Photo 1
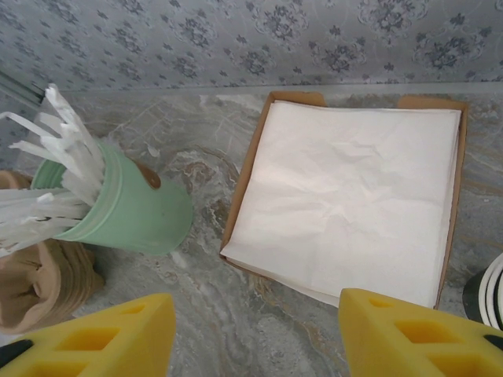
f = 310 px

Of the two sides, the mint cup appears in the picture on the left.
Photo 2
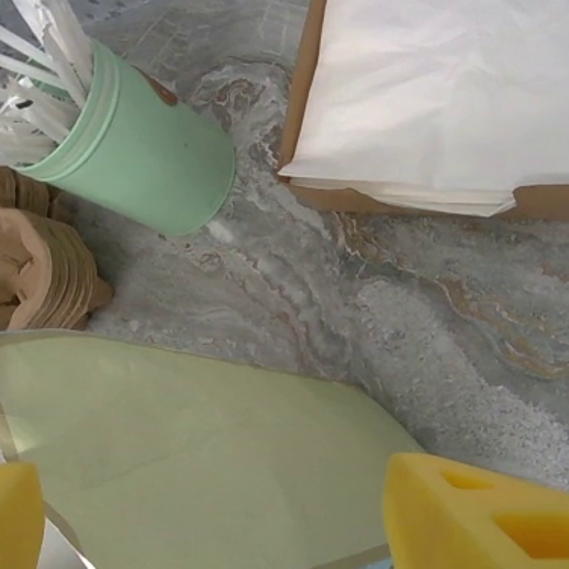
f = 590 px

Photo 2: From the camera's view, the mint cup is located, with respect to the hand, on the left.
